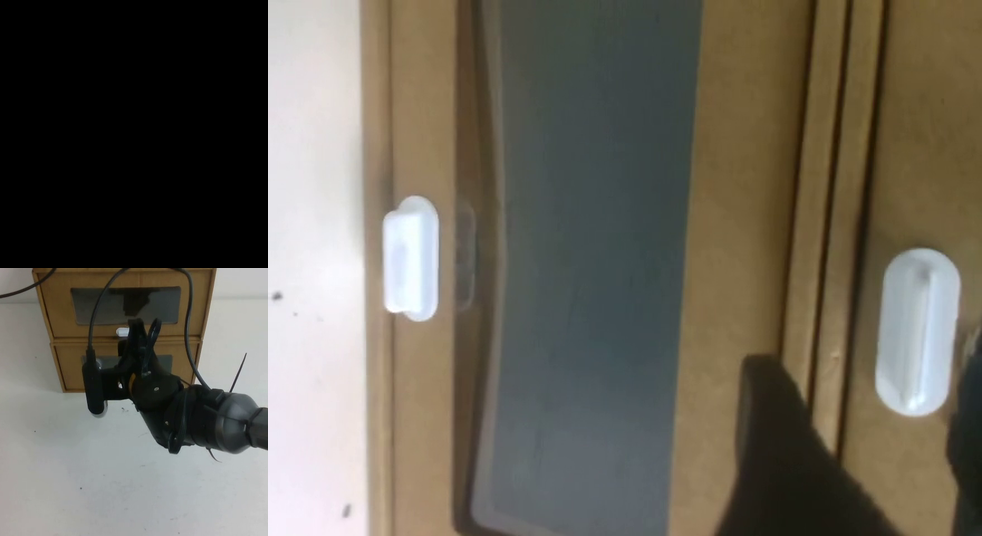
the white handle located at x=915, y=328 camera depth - 6.0 inches
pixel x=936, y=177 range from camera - 5.8 inches
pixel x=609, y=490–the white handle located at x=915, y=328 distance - 3.9 inches
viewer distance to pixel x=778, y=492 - 2.8 inches
